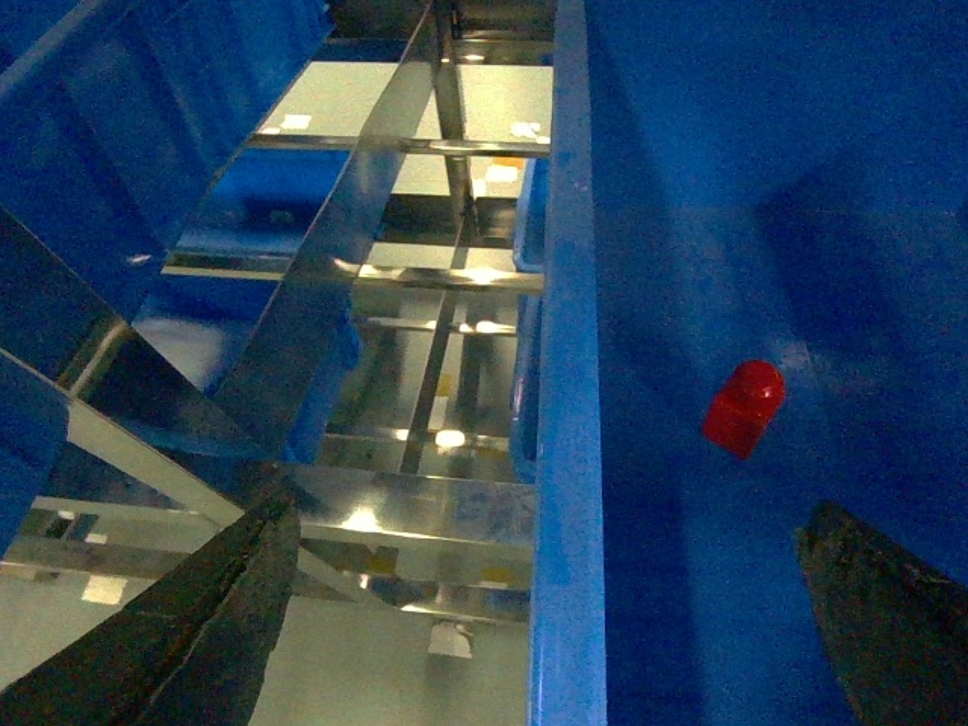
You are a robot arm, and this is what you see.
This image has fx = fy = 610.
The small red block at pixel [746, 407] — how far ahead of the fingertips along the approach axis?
8.1 inches.
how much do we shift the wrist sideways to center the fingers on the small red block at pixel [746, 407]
Right 5.0 inches.
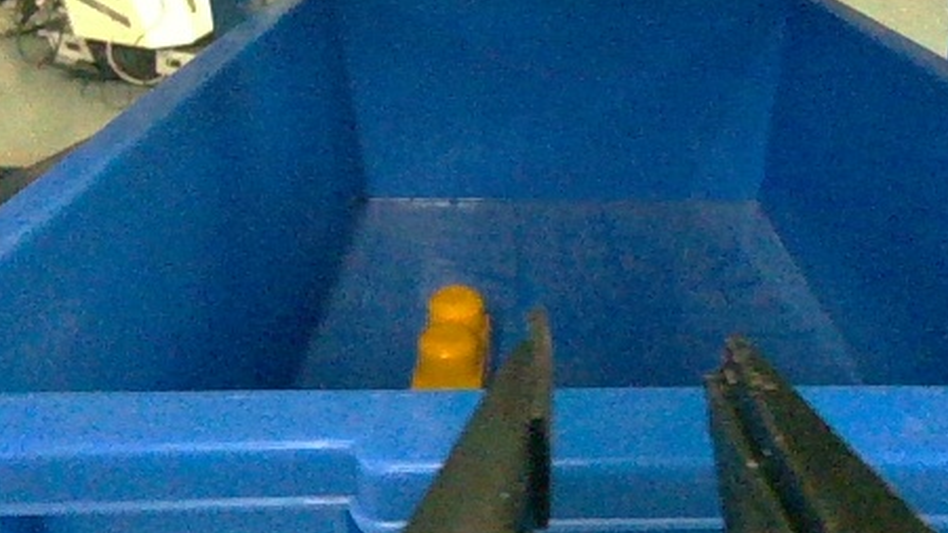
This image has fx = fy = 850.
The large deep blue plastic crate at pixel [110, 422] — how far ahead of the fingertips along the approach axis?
1.3 inches.
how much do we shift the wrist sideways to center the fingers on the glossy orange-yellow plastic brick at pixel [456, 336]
Left 2.0 inches.
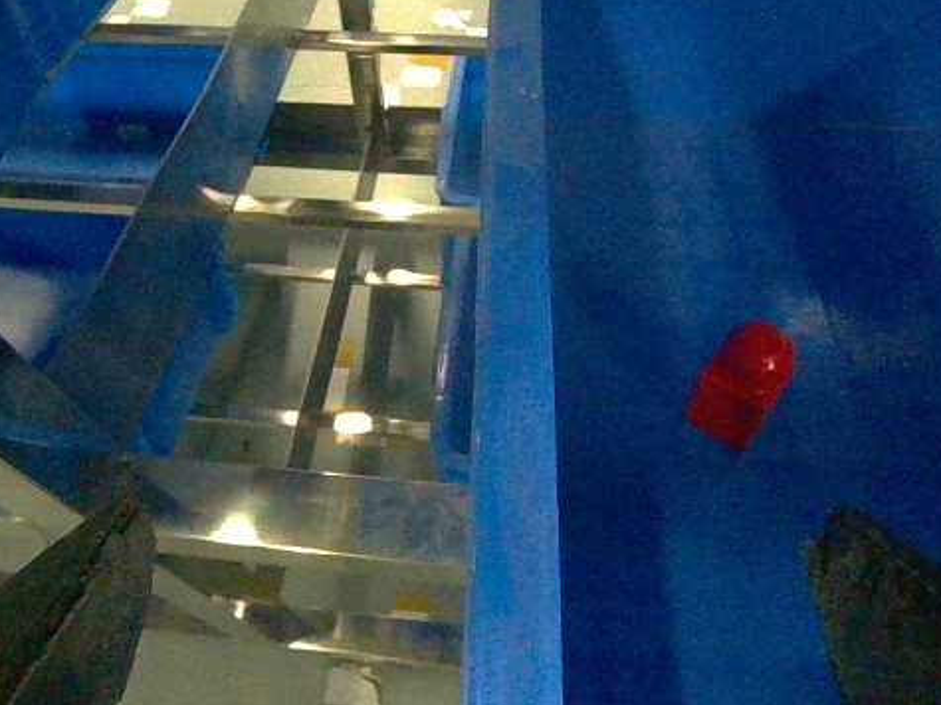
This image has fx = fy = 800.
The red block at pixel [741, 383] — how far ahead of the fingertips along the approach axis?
8.0 inches.
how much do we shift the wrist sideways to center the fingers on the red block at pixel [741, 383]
Right 5.0 inches.
